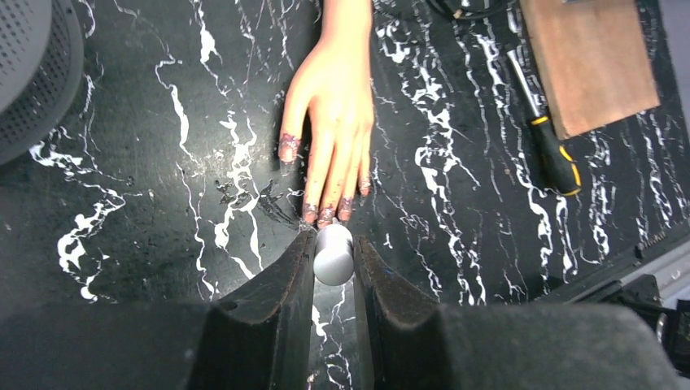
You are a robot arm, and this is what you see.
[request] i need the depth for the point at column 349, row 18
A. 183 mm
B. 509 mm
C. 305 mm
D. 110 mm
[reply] C. 305 mm
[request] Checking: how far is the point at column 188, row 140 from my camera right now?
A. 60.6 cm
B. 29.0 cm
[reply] B. 29.0 cm
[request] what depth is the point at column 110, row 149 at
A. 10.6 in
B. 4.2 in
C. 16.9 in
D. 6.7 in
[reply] A. 10.6 in
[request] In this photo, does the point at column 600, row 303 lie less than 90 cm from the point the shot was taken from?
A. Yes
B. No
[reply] A. Yes
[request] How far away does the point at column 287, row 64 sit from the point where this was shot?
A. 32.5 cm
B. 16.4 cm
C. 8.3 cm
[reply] A. 32.5 cm
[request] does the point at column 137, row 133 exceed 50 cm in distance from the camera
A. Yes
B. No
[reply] B. No
